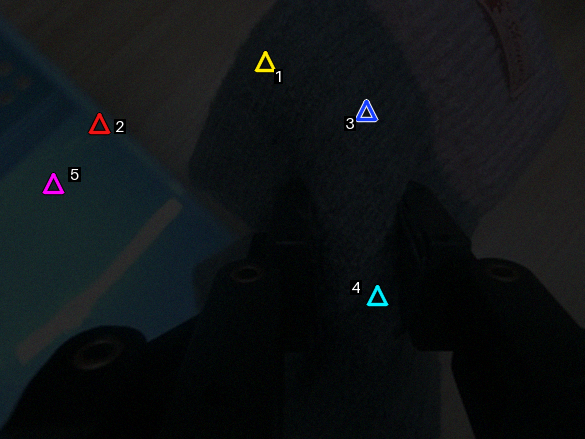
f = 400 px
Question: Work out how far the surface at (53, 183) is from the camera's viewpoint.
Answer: about 28.1 cm

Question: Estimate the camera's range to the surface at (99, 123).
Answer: about 28.9 cm

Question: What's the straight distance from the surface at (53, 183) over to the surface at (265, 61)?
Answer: about 24.0 cm

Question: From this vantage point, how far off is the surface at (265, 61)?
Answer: about 9.9 cm

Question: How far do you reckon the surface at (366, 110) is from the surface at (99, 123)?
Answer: about 25.1 cm

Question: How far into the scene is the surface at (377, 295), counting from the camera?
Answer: about 9.3 cm

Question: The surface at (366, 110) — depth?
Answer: about 9.4 cm

